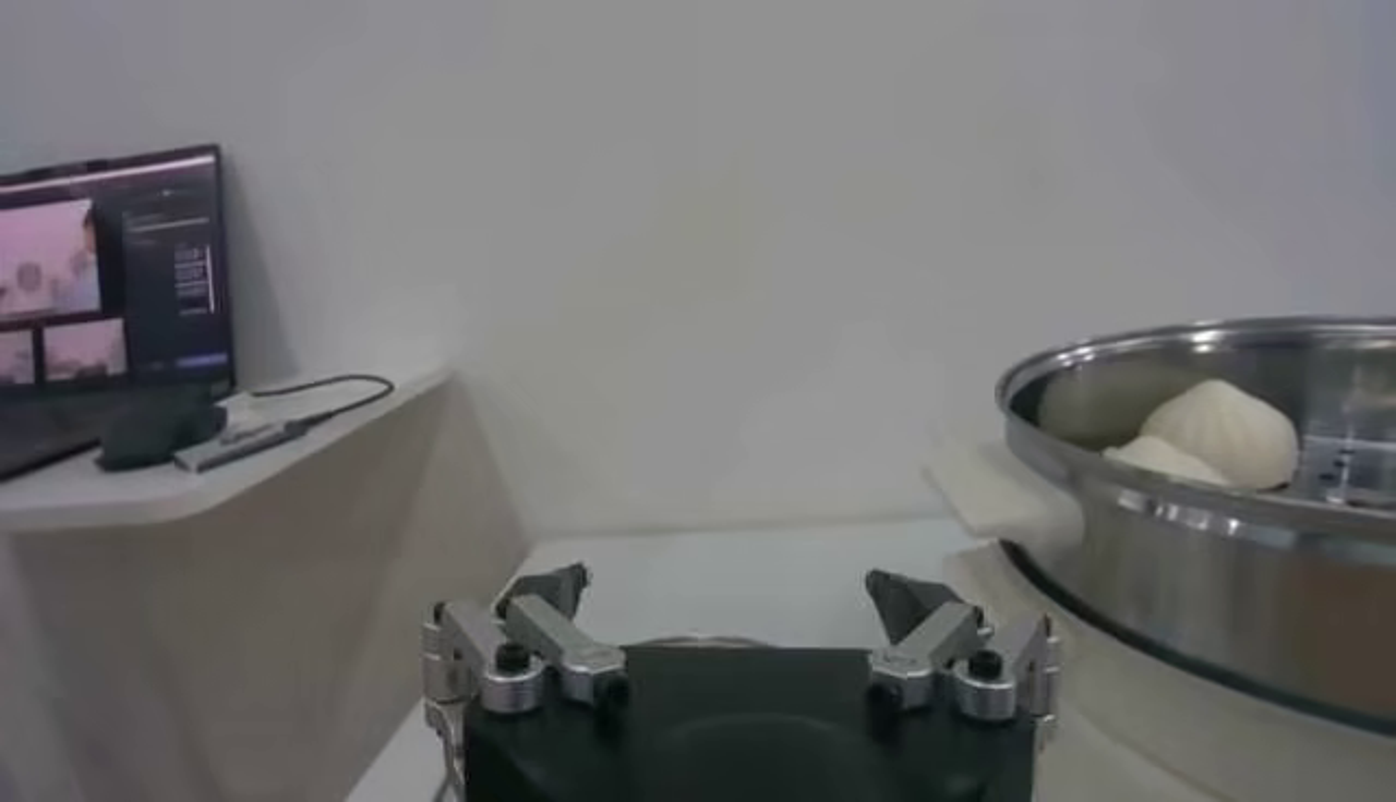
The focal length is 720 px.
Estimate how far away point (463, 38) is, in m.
0.69
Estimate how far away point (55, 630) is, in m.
0.94
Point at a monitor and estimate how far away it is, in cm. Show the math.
Position in the image: (114, 251)
Opposite edges: (112, 159), (117, 386)
Apparent size = √((117 − 112)² + (386 − 159)²) = 227 px
Actual size ≈ 24.3 cm
Distance = focal length × actual size / apparent size = 720 × 24.3 / 227 = 77.1 cm
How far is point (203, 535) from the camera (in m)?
0.87
